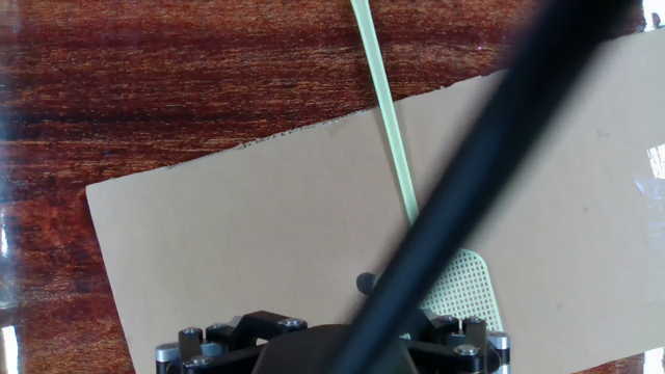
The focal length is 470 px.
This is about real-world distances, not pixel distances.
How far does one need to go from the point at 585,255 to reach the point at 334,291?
9.37 inches

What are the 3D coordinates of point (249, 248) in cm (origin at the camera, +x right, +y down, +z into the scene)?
(-8.1, 5.1, 43.8)

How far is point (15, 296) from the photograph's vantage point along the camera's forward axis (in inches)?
17.16

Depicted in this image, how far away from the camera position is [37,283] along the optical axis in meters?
0.436

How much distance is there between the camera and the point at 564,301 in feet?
1.450

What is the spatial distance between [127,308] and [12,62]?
0.823ft

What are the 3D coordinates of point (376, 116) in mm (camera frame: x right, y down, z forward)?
(38, -72, 439)

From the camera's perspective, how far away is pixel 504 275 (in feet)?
1.446

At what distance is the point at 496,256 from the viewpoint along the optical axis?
0.441m

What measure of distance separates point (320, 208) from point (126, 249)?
0.602 feet

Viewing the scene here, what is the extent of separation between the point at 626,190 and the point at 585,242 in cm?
6.2

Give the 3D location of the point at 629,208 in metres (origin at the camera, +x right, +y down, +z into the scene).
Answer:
(0.274, 0.014, 0.442)

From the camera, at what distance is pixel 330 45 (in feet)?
1.443

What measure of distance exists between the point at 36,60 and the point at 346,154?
0.983 feet

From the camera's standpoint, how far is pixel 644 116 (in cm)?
44.1

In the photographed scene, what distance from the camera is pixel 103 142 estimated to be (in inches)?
17.21

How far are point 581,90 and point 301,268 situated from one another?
0.309m

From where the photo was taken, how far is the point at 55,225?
0.437m
